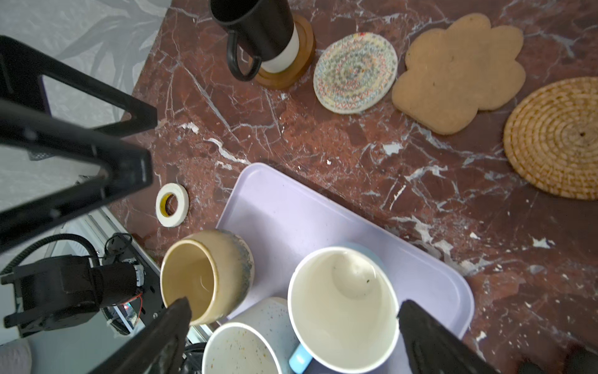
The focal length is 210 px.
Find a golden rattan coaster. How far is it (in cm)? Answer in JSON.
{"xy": [536, 135], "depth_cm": 20.4}
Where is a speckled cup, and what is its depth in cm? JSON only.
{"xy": [219, 261], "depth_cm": 23.1}
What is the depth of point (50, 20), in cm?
39.0
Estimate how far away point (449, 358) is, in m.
0.064
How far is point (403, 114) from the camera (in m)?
0.257
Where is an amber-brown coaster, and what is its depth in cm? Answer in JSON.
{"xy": [277, 81], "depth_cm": 31.9}
